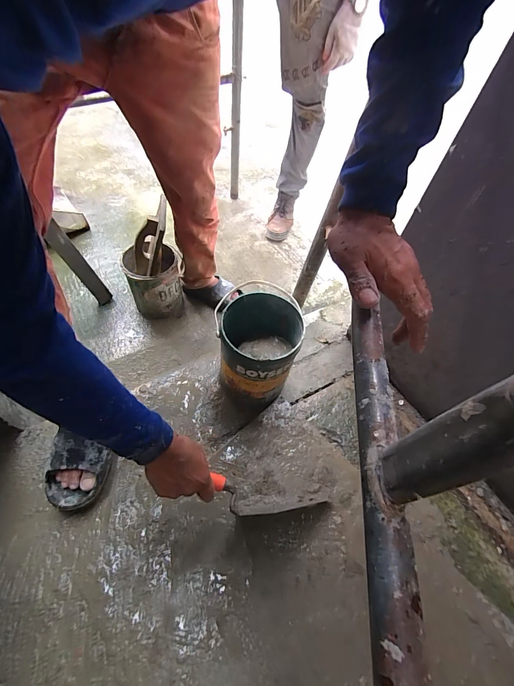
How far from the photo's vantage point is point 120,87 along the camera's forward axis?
45.7 centimetres

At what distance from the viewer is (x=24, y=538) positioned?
517 millimetres

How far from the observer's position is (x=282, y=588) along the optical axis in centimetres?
50.7

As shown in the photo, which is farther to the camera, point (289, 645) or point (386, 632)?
point (289, 645)

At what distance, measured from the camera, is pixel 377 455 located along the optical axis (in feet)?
0.606

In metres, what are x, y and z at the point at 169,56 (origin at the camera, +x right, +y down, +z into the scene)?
(-0.129, -0.423, 0.446)

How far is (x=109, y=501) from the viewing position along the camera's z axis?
22.07 inches

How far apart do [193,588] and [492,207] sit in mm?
763

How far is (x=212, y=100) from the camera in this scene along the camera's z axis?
53.6cm

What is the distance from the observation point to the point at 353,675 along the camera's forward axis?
17.73 inches

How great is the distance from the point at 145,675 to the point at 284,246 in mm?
1313

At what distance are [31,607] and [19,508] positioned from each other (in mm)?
158

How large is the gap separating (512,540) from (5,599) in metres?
0.888

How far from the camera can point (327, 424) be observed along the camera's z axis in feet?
2.292

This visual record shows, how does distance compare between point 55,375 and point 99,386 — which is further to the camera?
point 99,386

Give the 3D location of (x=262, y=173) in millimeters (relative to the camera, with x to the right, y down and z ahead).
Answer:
(31, -929, 1657)

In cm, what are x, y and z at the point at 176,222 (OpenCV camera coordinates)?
(-21.6, -32.6, 81.5)

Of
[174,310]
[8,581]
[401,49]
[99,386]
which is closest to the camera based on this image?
[401,49]

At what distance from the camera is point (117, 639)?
453 mm

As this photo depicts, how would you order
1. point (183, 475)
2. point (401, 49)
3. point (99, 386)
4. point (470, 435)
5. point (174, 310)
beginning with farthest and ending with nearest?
point (174, 310) → point (183, 475) → point (99, 386) → point (401, 49) → point (470, 435)

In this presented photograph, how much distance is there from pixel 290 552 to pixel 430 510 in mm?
290

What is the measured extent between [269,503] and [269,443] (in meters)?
0.115

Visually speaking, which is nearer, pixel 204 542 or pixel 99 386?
pixel 99 386
